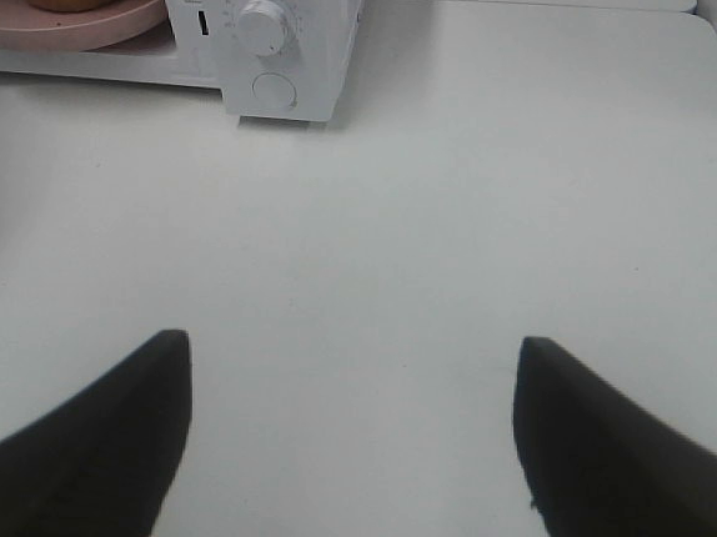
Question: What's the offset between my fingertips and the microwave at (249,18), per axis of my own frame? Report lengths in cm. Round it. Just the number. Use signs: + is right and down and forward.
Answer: (-7, -5, 35)

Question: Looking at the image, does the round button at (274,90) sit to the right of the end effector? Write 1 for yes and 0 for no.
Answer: 0

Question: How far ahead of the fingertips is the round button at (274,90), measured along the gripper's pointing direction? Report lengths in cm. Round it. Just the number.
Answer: 39

